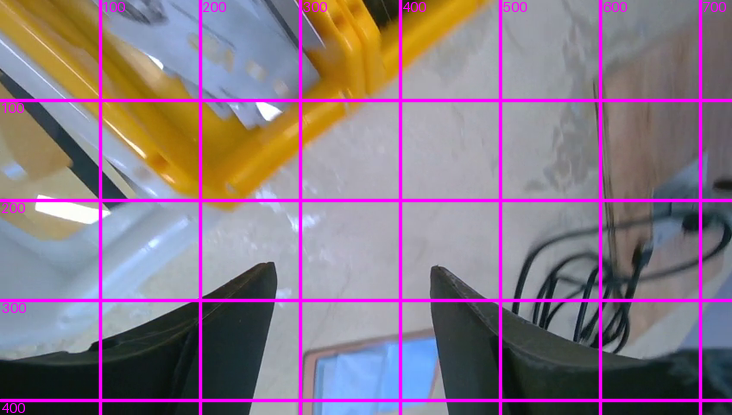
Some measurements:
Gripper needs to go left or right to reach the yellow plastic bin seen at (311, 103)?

left

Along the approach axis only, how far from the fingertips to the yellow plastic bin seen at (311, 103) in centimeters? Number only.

13.0

